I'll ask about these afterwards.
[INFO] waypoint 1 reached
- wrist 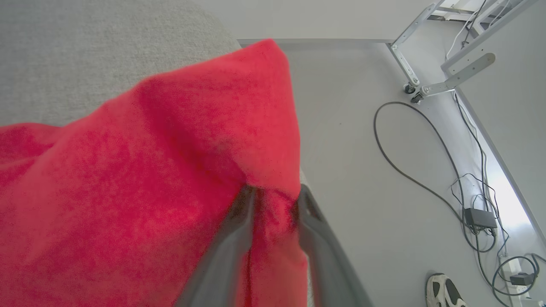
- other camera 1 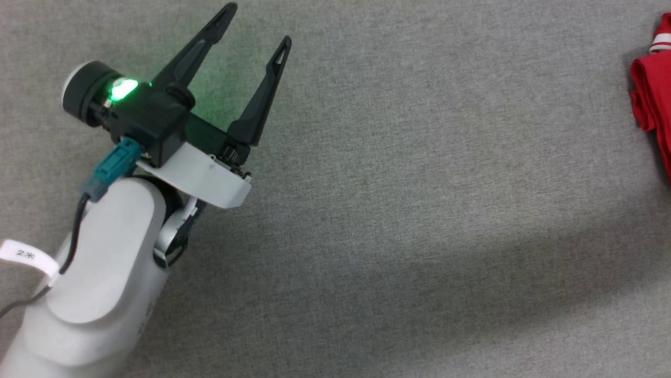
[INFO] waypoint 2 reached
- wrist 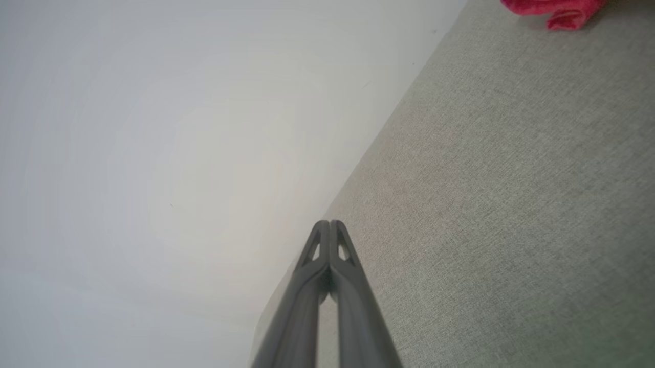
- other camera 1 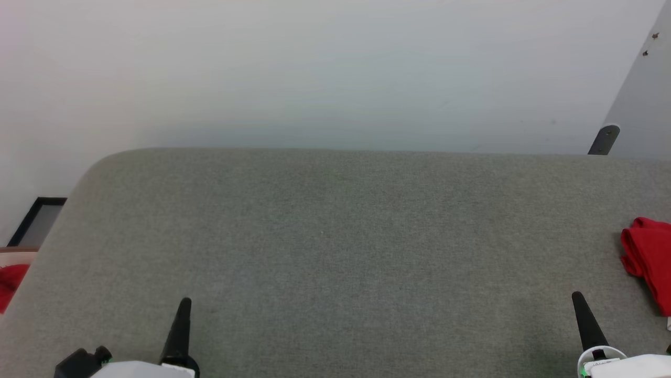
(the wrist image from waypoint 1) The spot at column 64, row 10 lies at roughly 18.3 cm from the camera.
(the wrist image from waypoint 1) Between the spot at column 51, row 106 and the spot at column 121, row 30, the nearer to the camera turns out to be the spot at column 51, row 106.
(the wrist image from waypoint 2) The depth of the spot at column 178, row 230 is 69.5 cm.
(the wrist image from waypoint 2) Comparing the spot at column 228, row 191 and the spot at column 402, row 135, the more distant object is the spot at column 228, row 191.
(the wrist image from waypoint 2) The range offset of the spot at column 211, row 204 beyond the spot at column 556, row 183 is 51.2 cm.
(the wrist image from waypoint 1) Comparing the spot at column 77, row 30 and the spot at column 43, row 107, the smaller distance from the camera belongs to the spot at column 43, row 107.
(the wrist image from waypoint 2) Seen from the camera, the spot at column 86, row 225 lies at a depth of 62.8 cm.
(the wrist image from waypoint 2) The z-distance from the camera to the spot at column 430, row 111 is 28.1 cm.
